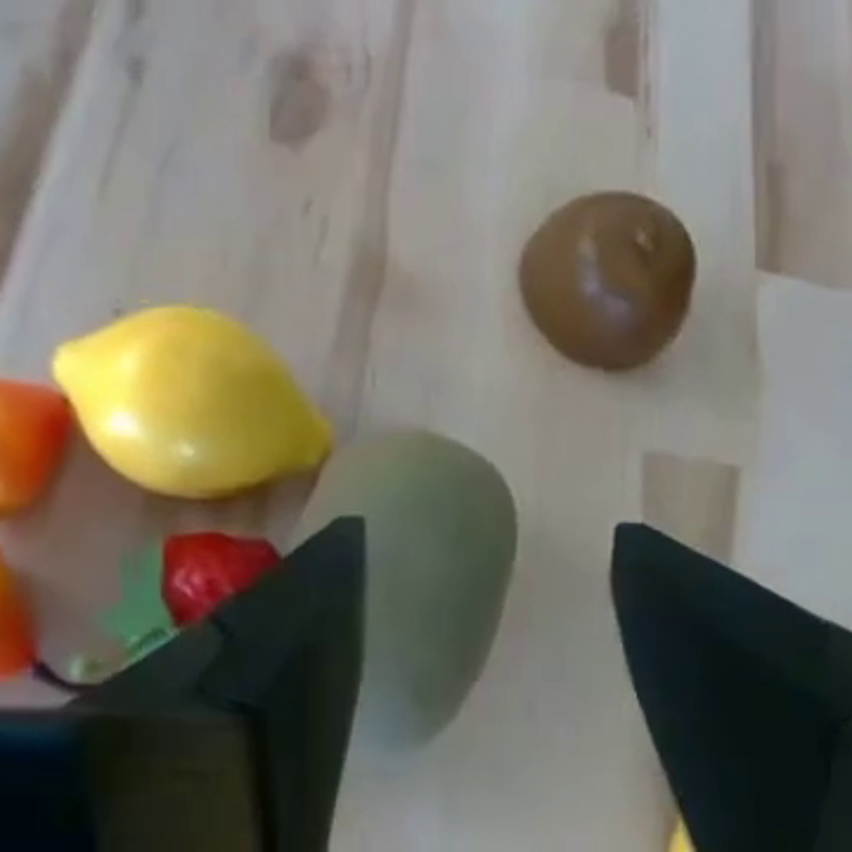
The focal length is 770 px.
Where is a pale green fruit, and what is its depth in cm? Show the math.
Position in the image: (420, 557)
Edges: (379, 430), (458, 706)
Span in pixels = √((458 - 379)² + (706 - 430)²) = 287 px
Actual span ≈ 6.0 cm
Depth = focal length × actual span / span in pixels = 770 × 6.0 / 287 = 16.1 cm
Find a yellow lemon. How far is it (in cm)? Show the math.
Position in the image: (188, 401)
Edges: (93, 449), (285, 362)
Span in pixels = √((285 - 93)² + (449 - 362)²) = 211 px
Actual span ≈ 4.6 cm
Depth = focal length × actual span / span in pixels = 770 × 4.6 / 211 = 16.8 cm
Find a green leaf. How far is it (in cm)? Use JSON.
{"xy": [140, 602], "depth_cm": 15.8}
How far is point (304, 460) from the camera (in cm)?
18.1
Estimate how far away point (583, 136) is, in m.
0.253
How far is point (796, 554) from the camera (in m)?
0.224
